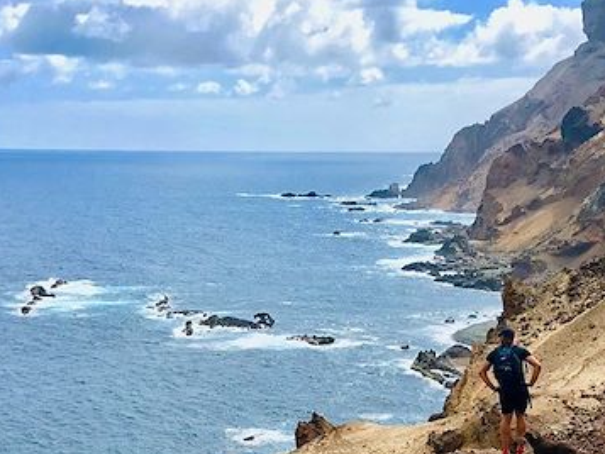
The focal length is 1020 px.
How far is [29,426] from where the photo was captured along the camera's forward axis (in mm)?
60242

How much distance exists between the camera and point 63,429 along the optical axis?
195 ft

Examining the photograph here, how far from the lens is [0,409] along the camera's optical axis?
63.7 metres

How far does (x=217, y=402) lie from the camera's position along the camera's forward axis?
64.5 meters

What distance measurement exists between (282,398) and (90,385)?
529 inches

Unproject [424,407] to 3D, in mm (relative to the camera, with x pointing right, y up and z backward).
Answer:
(7475, -11126, -62951)

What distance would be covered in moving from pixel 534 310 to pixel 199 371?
31519mm

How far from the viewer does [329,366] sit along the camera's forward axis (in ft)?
240

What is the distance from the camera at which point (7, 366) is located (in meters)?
73.5

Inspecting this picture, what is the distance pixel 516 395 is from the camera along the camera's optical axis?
16.6 meters

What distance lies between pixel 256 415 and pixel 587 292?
24338mm

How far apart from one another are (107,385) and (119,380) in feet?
4.49

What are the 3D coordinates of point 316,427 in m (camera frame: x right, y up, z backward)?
(0.55, -8.33, -42.14)

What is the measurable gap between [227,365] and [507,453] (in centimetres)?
5850

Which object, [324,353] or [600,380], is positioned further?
[324,353]

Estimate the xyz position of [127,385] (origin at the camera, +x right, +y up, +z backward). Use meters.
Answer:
(-11.83, -10.74, -68.41)

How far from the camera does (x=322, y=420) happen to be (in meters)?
42.3

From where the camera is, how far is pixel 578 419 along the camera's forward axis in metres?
27.9

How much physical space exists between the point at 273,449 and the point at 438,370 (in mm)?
18415
